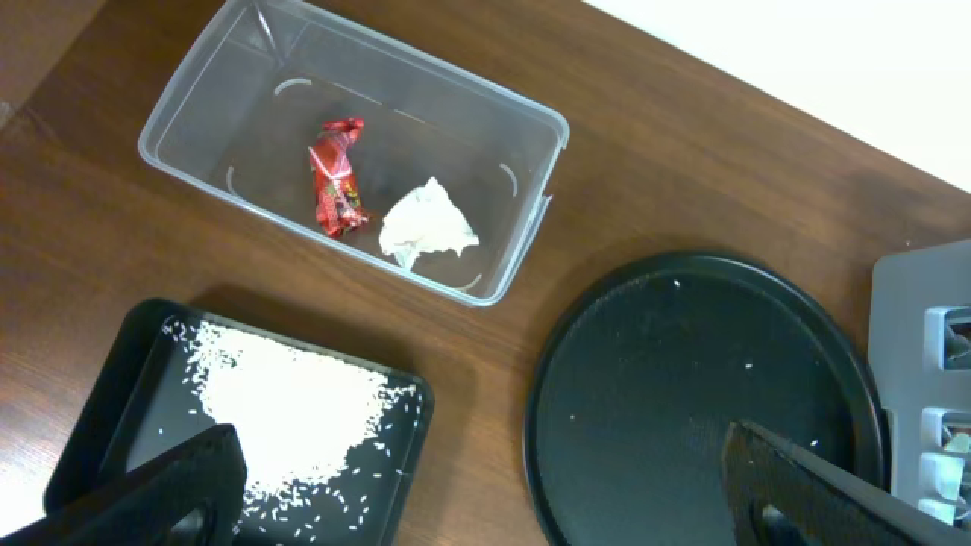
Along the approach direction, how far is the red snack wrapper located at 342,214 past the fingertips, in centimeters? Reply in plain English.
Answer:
Along the tool axis, the red snack wrapper located at 342,214 sits beyond the tool tip by 36.9 cm.
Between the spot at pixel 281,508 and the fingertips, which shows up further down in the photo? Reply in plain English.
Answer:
The spot at pixel 281,508 is further down in the photo.
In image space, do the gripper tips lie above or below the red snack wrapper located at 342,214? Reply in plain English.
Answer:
The gripper tips appear below the red snack wrapper located at 342,214 in the photo.
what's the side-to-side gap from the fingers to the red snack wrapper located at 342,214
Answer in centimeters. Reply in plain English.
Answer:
Lining my fingers up with the red snack wrapper located at 342,214 takes a sideways move of 13.7 cm left.
